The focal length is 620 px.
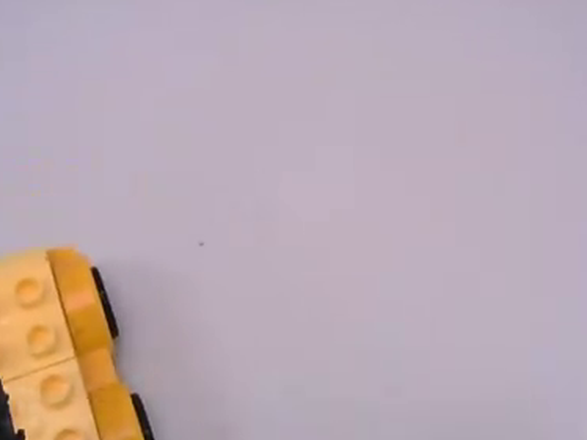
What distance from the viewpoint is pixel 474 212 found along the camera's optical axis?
28.8 centimetres

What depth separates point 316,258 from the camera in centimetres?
26.2

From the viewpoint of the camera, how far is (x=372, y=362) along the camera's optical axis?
24.4cm

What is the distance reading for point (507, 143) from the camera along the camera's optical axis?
1.027 ft

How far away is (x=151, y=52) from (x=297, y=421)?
187 mm

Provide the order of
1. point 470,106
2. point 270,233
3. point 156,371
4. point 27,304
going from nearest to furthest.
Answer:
1. point 27,304
2. point 156,371
3. point 270,233
4. point 470,106

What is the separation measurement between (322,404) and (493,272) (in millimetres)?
99

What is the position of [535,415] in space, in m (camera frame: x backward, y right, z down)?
(-0.245, 0.096, 0.077)

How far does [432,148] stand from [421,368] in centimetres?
11.1

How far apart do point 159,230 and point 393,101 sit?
13.8cm

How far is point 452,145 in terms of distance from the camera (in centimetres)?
30.6

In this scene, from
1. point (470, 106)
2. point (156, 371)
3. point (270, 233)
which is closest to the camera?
point (156, 371)

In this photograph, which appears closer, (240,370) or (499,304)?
(240,370)

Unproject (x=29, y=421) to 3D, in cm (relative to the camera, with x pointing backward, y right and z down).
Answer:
(-17.7, -7.4, 5.6)

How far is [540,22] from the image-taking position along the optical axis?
367mm

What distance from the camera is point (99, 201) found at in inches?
10.17

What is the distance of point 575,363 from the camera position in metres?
0.259

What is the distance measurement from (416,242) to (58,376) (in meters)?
0.157

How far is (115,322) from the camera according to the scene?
0.720 feet

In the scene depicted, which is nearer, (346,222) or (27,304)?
(27,304)

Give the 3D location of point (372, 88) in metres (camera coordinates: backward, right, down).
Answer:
(-0.316, 0.041, -0.068)

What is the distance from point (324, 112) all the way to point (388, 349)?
120 millimetres

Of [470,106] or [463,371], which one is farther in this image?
[470,106]
